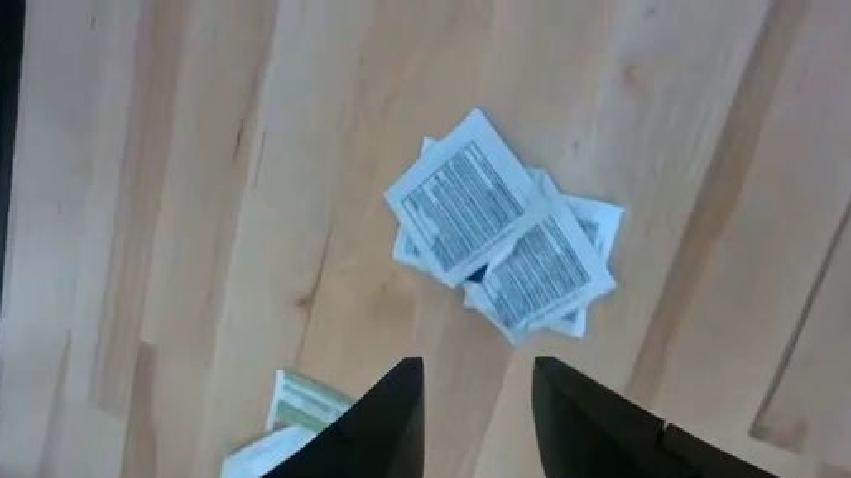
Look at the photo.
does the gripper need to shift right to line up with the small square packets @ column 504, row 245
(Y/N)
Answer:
Y
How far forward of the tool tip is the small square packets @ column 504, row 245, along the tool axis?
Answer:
99 millimeters
